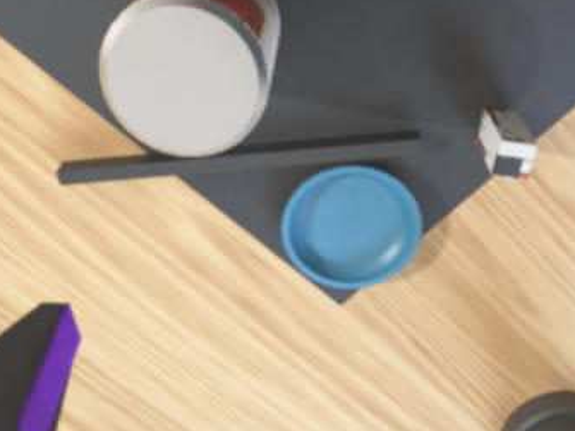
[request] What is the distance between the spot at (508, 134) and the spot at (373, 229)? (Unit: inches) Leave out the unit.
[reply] 4.6
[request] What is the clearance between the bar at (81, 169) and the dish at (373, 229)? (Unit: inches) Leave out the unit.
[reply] 0.2
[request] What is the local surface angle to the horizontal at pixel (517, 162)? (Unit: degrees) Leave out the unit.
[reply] 0
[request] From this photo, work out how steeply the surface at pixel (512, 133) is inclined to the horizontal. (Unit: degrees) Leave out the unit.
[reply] 90
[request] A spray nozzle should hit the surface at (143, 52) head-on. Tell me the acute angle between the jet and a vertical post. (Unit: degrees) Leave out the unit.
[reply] 0
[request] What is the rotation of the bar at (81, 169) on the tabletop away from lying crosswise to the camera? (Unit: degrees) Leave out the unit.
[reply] 7
